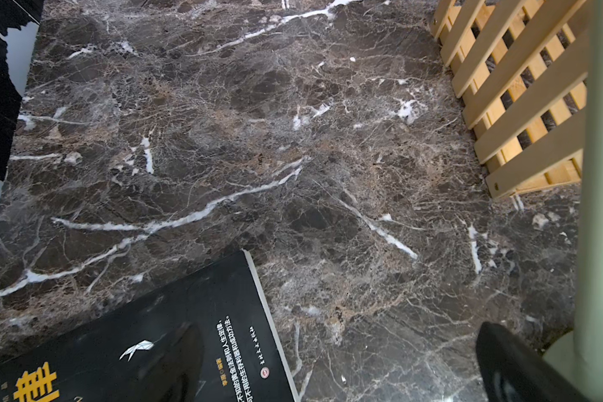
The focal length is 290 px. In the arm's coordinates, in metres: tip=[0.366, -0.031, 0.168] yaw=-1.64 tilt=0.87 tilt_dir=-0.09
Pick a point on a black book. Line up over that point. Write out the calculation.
Black book: pixel (29, 395)
Going straight down, the gripper lands at: (334, 317)
Error right in the image ≈ -0.213 m
Error up in the image ≈ -0.045 m
Image right, in the arm's axes = (cos(yaw), sin(yaw)) = (cos(-1.64), sin(-1.64)) = (-0.069, -0.998)
Image up, in the arm's axes = (-sin(yaw), cos(yaw)) = (0.998, -0.069)
Move = error right · image right + error up · image up = -0.213 · (-0.069, -0.998) + (-0.045) · (0.998, -0.069) = (-0.030, 0.216) m
New position = tip + move = (0.366, -0.031) + (-0.030, 0.216) = (0.336, 0.185) m
Distance to move = √((-0.030)² + 0.216²) = 0.218 m
Lined up to begin with (within 0.02 m)? 0.218 ≥ 0.02, so no
